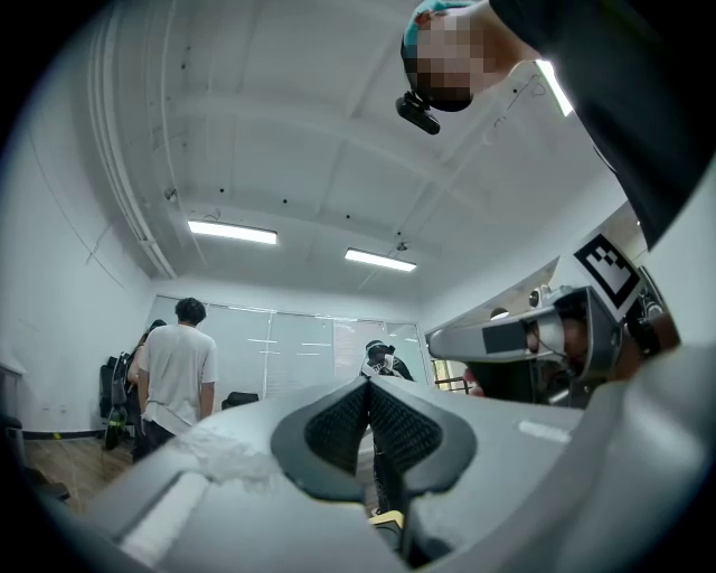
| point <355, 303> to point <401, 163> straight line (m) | 2.6 |
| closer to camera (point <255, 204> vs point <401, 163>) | point <401, 163> |
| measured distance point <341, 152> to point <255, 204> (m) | 1.6 |
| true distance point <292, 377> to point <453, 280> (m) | 3.5 |
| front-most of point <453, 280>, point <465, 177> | point <465, 177> |
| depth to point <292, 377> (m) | 2.3 |
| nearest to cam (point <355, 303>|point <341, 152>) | point <341, 152> |
